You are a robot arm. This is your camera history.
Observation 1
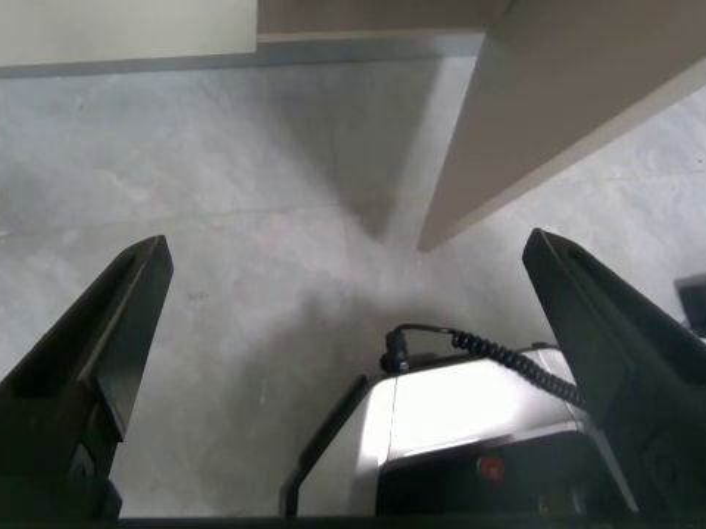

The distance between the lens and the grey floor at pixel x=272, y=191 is 31.2 inches.
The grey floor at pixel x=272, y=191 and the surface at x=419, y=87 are 13.2 inches apart.
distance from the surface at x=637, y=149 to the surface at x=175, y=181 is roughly 33.9 inches
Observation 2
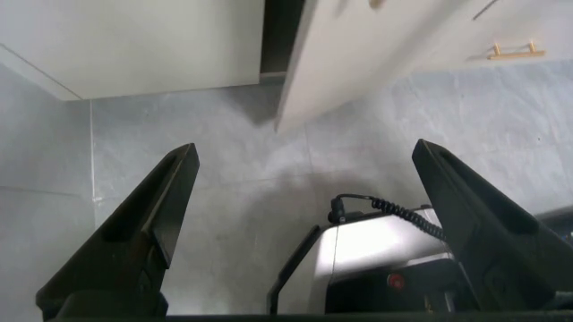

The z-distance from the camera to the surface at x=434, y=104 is 33.5 inches.
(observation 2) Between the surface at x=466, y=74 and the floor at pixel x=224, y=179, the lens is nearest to the floor at pixel x=224, y=179.
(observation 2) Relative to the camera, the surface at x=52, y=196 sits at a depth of 21.8 inches.
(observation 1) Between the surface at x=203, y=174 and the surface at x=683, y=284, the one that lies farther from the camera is the surface at x=683, y=284.
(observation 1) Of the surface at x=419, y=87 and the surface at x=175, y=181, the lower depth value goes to the surface at x=175, y=181.
